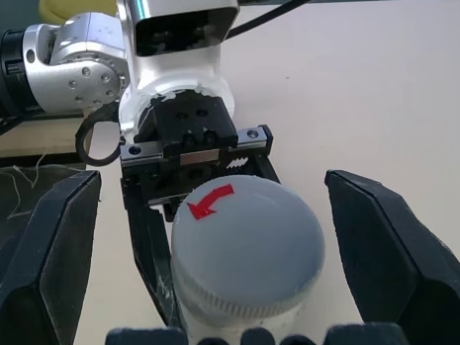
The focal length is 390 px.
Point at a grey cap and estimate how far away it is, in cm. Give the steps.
Location: (249, 248)
Edges: (171, 246), (323, 246)
Size in pixels = 323 - 171 = 152 px
Real size ≈ 4.8 cm
Depth = focal length · real size / size in pixels = 390 · 4.8 / 152 = 12.3 cm
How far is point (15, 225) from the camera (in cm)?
113.8
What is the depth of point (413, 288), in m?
0.077
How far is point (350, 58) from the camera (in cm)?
51.6
